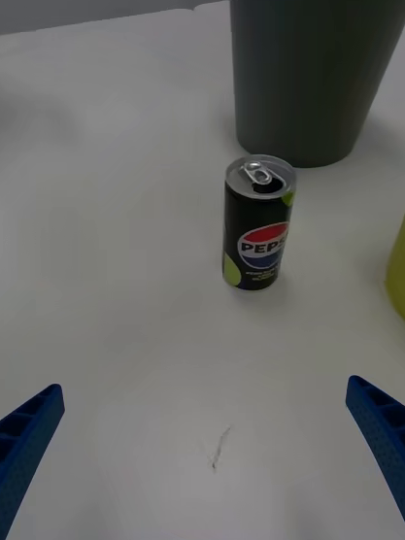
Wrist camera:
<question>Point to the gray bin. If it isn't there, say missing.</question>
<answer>(314, 61)</answer>
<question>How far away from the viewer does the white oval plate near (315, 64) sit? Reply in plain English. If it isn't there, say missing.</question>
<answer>missing</answer>
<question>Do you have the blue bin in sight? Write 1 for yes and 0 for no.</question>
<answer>0</answer>
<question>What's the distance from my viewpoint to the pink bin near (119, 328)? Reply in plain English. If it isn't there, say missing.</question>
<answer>missing</answer>
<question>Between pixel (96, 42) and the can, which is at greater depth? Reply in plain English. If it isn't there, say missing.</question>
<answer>Pixel (96, 42).</answer>
